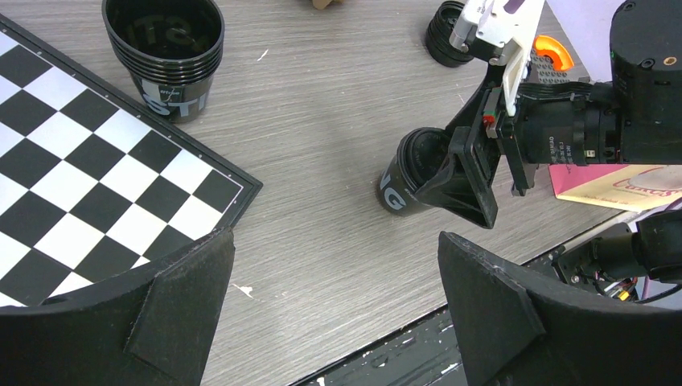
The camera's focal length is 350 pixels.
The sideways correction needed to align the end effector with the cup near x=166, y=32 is 16 centimeters left.
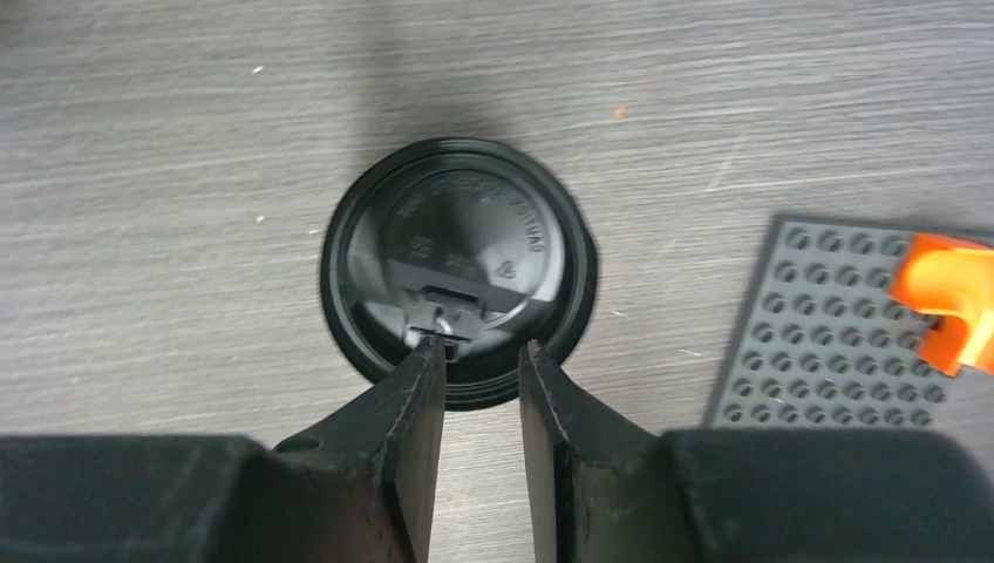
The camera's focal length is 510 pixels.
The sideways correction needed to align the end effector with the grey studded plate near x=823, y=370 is 17 centimeters right.
